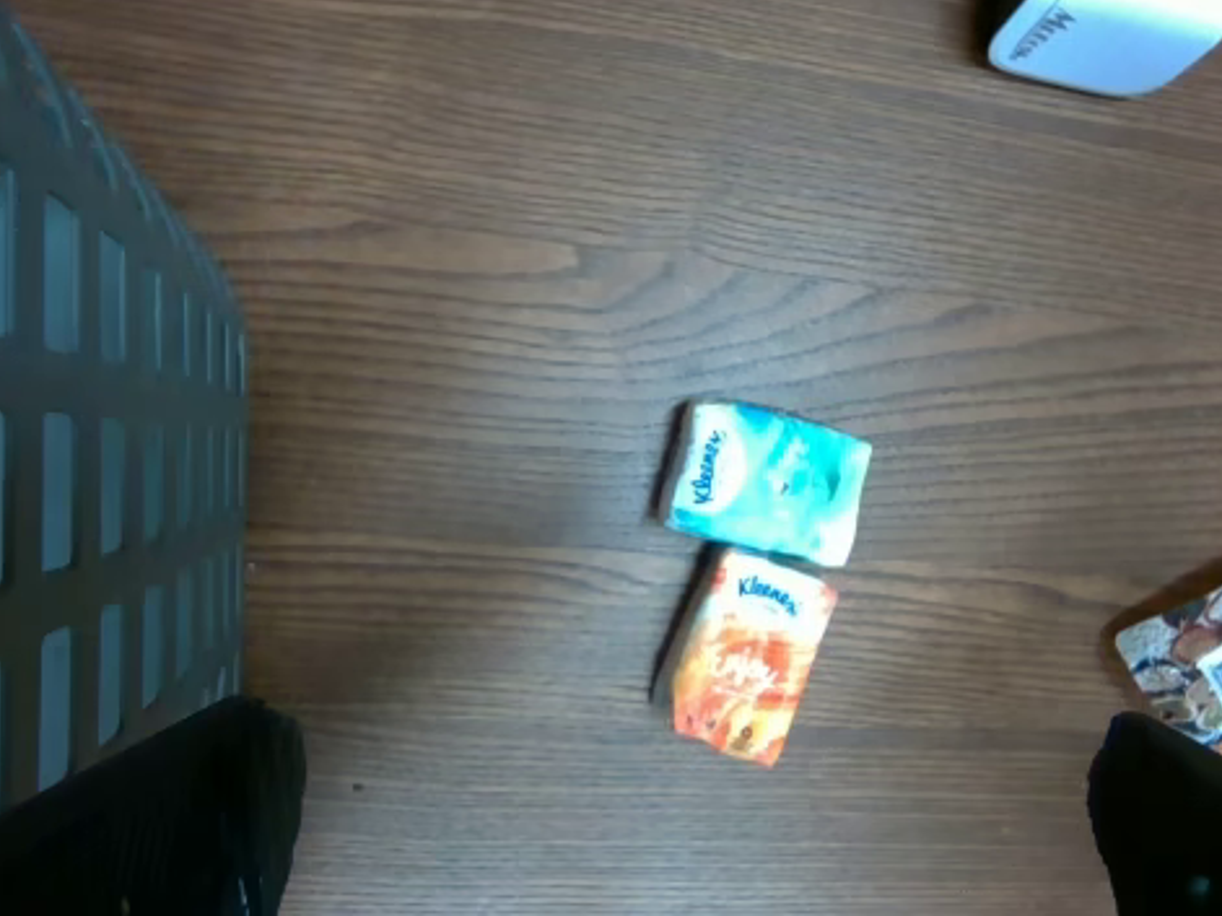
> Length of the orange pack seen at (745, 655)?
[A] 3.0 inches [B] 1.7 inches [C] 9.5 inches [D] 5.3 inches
[A] 3.0 inches
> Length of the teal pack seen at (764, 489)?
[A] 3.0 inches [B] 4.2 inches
[A] 3.0 inches
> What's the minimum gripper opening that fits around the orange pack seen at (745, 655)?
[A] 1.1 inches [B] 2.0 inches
[B] 2.0 inches
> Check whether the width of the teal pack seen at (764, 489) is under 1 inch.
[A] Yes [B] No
[B] No
